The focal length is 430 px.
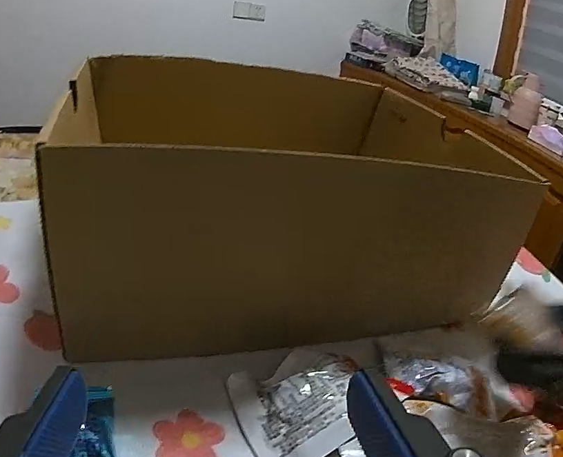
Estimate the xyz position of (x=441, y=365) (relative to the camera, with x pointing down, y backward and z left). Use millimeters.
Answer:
(81, -238, -101)

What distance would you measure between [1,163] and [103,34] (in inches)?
41.71

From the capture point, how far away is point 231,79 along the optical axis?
0.373 metres

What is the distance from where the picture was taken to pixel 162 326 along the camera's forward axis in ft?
0.662

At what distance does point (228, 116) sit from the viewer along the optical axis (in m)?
0.390

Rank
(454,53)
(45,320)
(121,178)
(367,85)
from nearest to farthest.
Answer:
(121,178)
(45,320)
(367,85)
(454,53)

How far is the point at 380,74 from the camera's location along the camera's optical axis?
6.643 ft

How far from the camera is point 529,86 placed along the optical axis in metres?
1.481

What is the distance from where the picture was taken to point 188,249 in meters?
0.181

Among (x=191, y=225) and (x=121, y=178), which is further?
(x=191, y=225)

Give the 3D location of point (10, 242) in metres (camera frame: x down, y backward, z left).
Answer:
(0.008, -0.272, 0.203)

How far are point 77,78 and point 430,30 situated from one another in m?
2.123

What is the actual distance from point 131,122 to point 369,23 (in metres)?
2.129

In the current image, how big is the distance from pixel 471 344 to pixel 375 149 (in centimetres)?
22.9

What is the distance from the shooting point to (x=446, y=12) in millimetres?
1869

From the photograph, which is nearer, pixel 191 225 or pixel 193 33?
pixel 191 225

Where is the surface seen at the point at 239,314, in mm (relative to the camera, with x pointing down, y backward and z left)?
(44, -215, 22)

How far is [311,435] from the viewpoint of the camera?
0.178m

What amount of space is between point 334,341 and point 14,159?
1077 mm

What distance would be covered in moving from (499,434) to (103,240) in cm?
21.3

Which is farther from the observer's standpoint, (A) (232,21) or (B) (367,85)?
(A) (232,21)

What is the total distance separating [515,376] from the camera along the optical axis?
16.3 cm

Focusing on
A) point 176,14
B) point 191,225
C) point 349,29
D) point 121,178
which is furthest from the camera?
point 349,29
